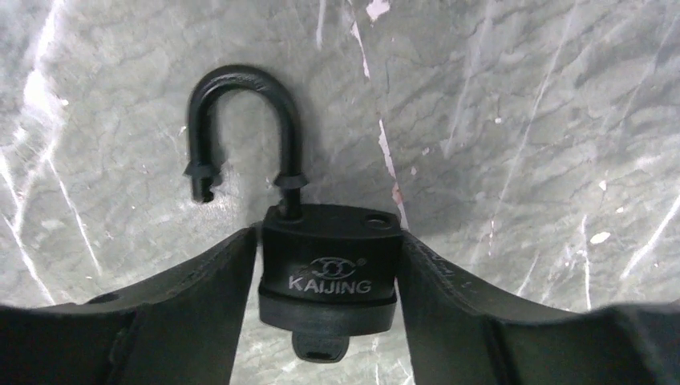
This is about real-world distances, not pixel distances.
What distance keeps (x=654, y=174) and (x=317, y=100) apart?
14.3cm

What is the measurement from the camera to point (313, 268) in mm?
130

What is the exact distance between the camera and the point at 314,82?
0.121 meters

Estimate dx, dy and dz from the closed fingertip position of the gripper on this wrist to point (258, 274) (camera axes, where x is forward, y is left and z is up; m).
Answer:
(0.013, 0.032, -0.020)

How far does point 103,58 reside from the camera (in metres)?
0.116

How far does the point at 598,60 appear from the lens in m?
0.120

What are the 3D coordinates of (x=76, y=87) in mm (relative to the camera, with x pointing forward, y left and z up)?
(120, 92, 37)

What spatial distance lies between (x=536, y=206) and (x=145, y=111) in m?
0.162

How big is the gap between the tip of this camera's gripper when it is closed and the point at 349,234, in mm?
24

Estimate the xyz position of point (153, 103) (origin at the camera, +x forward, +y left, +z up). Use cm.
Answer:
(12.3, 6.7, 3.3)

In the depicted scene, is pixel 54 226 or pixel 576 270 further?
pixel 576 270

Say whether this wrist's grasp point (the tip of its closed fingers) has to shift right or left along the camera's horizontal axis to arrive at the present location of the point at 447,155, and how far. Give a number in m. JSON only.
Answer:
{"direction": "right", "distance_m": 0.049}

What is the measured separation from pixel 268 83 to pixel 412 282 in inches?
3.26

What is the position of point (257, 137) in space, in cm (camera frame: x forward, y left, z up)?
(13.1, 3.1, 2.2)

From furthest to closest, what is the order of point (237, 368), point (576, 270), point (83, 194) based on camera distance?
1. point (237, 368)
2. point (576, 270)
3. point (83, 194)

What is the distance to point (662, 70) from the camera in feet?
0.402

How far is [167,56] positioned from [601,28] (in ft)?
0.481

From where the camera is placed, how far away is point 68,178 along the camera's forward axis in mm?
136

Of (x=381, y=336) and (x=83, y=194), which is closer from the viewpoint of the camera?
(x=83, y=194)

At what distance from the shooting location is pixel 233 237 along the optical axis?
128mm

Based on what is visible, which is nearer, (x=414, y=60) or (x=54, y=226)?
(x=414, y=60)

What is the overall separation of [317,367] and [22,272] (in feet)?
0.504

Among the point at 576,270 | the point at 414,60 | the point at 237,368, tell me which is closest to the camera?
the point at 414,60

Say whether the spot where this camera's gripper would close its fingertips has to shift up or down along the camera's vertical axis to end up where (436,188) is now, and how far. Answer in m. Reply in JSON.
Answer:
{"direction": "up", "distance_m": 0.020}

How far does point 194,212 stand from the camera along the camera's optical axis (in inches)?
5.74

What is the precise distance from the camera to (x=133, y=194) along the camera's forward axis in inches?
5.54

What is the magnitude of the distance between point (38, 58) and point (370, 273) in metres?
0.137
